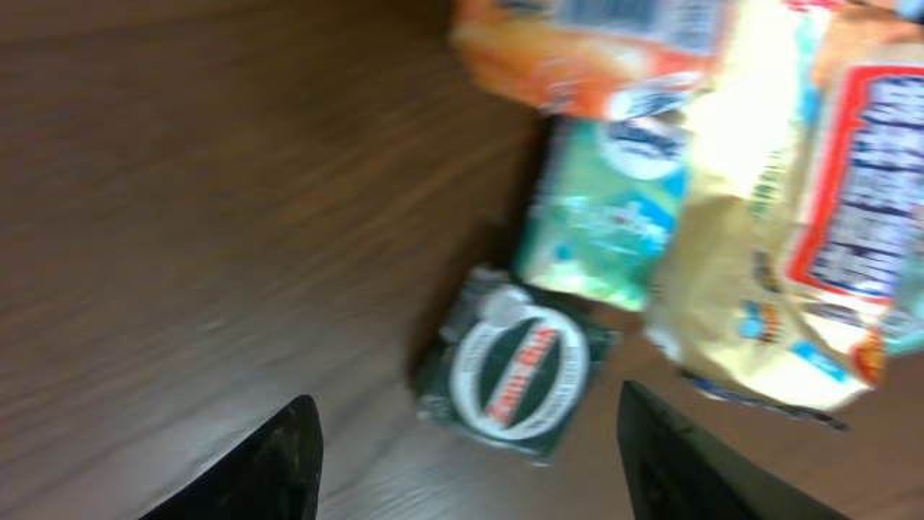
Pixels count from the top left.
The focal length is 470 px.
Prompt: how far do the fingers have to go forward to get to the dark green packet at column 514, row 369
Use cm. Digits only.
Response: 7.6

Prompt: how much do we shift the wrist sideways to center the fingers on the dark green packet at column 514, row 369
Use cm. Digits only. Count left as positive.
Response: -2.2

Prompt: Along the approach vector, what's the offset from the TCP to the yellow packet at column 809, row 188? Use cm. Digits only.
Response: 9.1

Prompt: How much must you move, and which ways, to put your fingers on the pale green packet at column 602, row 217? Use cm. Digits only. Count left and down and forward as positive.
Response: (-5.4, -1.2, +9.4)

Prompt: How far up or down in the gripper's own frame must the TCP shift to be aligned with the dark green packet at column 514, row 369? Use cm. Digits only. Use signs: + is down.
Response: +4.3

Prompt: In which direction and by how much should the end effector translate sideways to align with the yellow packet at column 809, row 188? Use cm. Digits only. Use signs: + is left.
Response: -12.6

